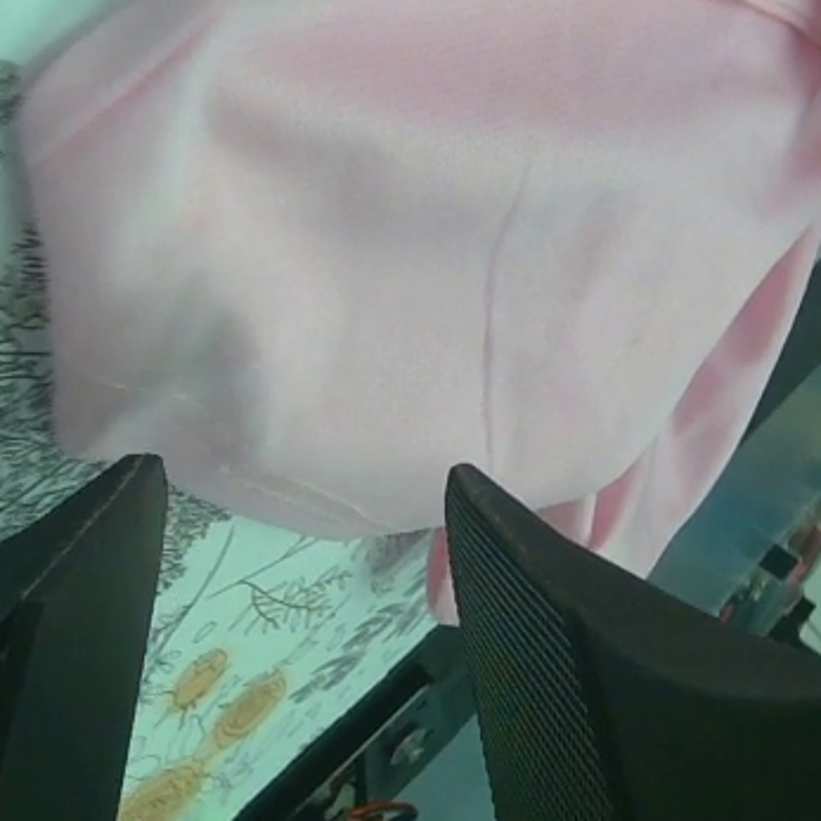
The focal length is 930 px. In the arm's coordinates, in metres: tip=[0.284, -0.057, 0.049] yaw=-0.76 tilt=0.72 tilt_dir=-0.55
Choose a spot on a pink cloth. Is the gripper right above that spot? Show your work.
Pink cloth: at (462, 162)
Going straight down, the gripper lands at: (193, 389)
Offset right in the image ≈ 0.061 m
Offset up in the image ≈ 0.025 m
Image right, in the arm's axes = (cos(yaw), sin(yaw)) = (cos(-0.76), sin(-0.76)) = (0.725, -0.689)
Image up, in the arm's axes = (-sin(yaw), cos(yaw)) = (0.689, 0.725)
Move = offset right × image right + offset up × image up = 0.061 × (0.725, -0.689) + 0.025 × (0.689, 0.725) = (0.061, -0.024) m
Goal = tip + move = (0.284, -0.057) + (0.061, -0.024) = (0.345, -0.081) m
Length of the move = √(0.061² + (-0.024)²) = 0.066 m
Lined up (within 0.02 m)? 0.066 ≥ 0.02, so no
